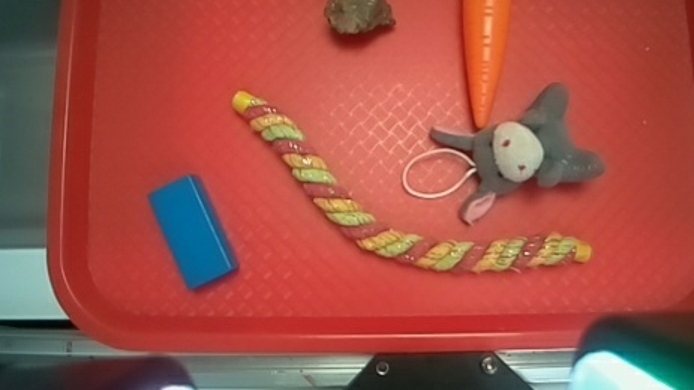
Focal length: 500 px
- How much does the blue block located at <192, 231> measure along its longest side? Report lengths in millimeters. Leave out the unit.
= 62
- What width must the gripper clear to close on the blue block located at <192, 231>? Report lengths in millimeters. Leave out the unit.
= 32
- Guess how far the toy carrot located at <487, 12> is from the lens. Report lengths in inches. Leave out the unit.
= 11.0
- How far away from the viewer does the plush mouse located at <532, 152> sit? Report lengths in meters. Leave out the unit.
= 0.258
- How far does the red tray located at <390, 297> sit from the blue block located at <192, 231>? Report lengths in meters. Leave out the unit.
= 0.120
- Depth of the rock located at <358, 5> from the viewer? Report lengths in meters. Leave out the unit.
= 0.277
